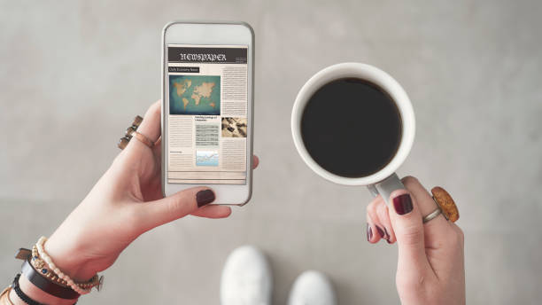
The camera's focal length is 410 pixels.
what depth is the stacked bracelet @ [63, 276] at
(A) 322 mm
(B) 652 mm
(A) 322 mm

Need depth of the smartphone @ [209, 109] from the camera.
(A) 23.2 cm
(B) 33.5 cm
(B) 33.5 cm

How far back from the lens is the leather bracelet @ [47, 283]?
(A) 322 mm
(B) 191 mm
(A) 322 mm

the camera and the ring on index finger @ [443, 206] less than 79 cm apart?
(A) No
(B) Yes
(B) Yes

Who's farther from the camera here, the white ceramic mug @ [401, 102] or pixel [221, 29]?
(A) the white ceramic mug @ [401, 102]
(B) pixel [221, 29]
(B) pixel [221, 29]

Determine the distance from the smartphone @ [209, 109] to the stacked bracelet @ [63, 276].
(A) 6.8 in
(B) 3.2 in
(A) 6.8 in

